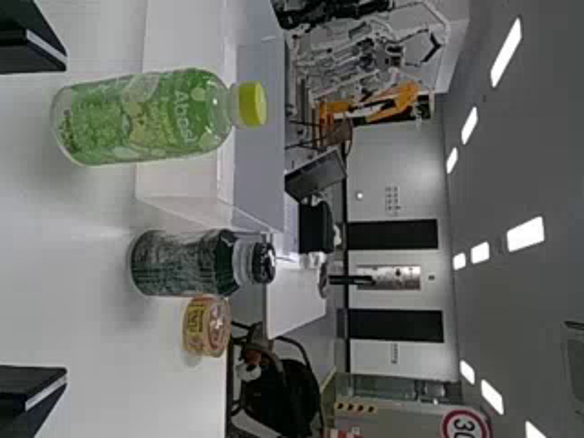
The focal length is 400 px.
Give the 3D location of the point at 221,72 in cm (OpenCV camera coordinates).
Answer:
(-6.6, -13.8, 36.7)

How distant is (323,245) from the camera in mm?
1618

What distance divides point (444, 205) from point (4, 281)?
27.731 feet

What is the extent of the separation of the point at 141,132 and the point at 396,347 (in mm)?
8947

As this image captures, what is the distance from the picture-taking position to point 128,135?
270 millimetres

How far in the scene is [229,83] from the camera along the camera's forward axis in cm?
64.8

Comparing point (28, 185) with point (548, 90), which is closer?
point (28, 185)

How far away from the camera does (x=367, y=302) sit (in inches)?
330.34

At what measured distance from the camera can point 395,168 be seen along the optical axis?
8.04 meters

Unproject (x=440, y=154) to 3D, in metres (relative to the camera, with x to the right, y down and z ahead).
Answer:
(2.875, -1.265, 7.952)

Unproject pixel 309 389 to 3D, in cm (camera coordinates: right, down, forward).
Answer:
(6.9, 70.9, 165.5)

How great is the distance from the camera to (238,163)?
0.64 metres

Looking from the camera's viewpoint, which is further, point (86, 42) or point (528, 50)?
point (528, 50)

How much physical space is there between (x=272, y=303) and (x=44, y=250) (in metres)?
1.04

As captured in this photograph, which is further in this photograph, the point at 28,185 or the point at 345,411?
the point at 345,411

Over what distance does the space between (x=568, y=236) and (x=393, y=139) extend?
4330 mm

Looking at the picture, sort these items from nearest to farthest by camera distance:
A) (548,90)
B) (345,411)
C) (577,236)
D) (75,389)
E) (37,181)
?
(37,181)
(75,389)
(577,236)
(548,90)
(345,411)

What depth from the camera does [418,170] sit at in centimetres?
801.0

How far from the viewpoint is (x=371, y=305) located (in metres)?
8.39

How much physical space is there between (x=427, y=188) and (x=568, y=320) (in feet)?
13.97

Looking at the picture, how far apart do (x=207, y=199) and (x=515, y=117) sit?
581.9cm

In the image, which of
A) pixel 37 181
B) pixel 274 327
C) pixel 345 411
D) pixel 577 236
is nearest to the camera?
pixel 37 181

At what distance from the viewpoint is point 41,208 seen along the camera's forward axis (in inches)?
10.50
